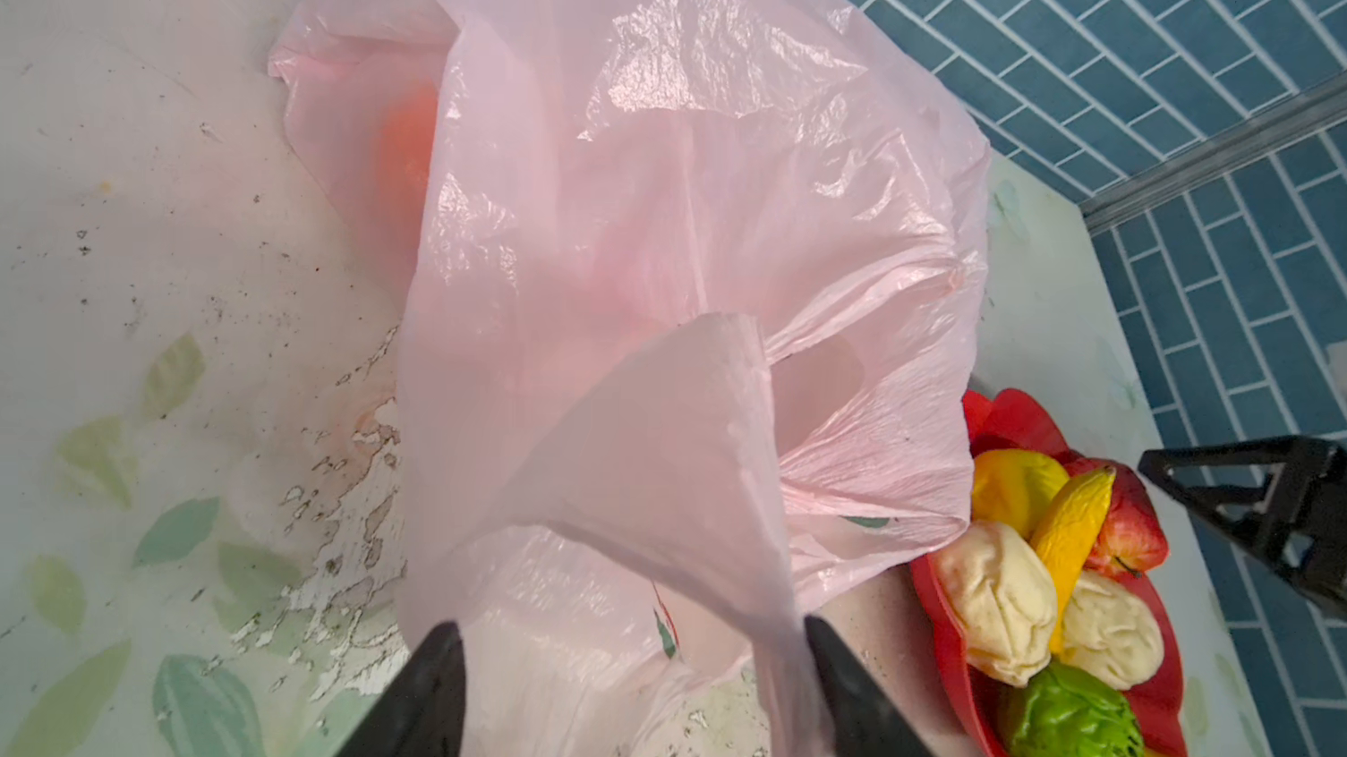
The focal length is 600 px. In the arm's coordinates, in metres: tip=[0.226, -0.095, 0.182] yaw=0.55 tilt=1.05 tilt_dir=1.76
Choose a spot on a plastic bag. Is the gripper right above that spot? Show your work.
Plastic bag: pixel (639, 161)
Going straight down, the gripper lands at: (373, 645)
Gap right in the image ≈ 0.043 m
Gap up in the image ≈ 0.148 m
Image right, in the arm's axes = (cos(yaw), sin(yaw)) = (cos(0.55), sin(0.55)) = (0.853, 0.523)
Image up, in the arm's axes = (-sin(yaw), cos(yaw)) = (-0.523, 0.853)
Move = gap right × image right + gap up × image up = 0.043 × (0.853, 0.523) + 0.148 × (-0.523, 0.853) = (-0.041, 0.149) m
Target = tip + move = (0.226, -0.095) + (-0.041, 0.149) = (0.185, 0.054) m
Distance to move = √((-0.041)² + 0.149²) = 0.155 m
Lined up (within 0.02 m)? 0.155 ≥ 0.02, so no
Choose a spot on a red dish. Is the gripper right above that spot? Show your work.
Red dish: pixel (1009, 421)
Going straight down, the gripper lands at: (373, 645)
Gap right in the image ≈ 0.399 m
Gap up in the image ≈ 0.126 m
Image right, in the arm's axes = (cos(yaw), sin(yaw)) = (cos(0.55), sin(0.55)) = (0.853, 0.523)
Image up, in the arm's axes = (-sin(yaw), cos(yaw)) = (-0.523, 0.853)
Move = gap right × image right + gap up × image up = 0.399 × (0.853, 0.523) + 0.126 × (-0.523, 0.853) = (0.274, 0.316) m
Target = tip + move = (0.226, -0.095) + (0.274, 0.316) = (0.500, 0.221) m
Distance to move = √(0.274² + 0.316²) = 0.418 m
Lined up (within 0.02 m)? 0.418 ≥ 0.02, so no
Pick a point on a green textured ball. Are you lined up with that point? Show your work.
Green textured ball: pixel (1069, 724)
Going straight down, the gripper lands at: (373, 645)
Gap right in the image ≈ 0.353 m
Gap up in the image ≈ -0.040 m
Image right, in the arm's axes = (cos(yaw), sin(yaw)) = (cos(0.55), sin(0.55)) = (0.853, 0.523)
Image up, in the arm's axes = (-sin(yaw), cos(yaw)) = (-0.523, 0.853)
Move = gap right × image right + gap up × image up = 0.353 × (0.853, 0.523) + (-0.040) × (-0.523, 0.853) = (0.322, 0.150) m
Target = tip + move = (0.226, -0.095) + (0.322, 0.150) = (0.548, 0.055) m
Distance to move = √(0.322² + 0.150²) = 0.355 m
Lined up (within 0.02 m)? 0.355 ≥ 0.02, so no
